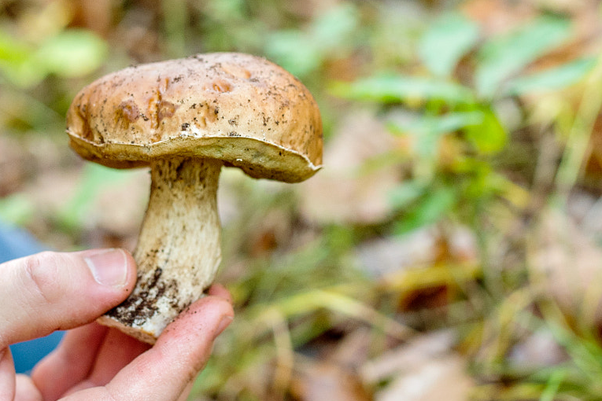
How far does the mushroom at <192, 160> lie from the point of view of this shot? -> approximately 388 millimetres
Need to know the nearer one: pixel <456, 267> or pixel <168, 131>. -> pixel <168, 131>
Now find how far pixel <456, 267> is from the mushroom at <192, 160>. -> approximately 215 millimetres
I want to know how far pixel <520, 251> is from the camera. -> approximately 566 millimetres
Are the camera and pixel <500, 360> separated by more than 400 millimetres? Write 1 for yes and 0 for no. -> 1
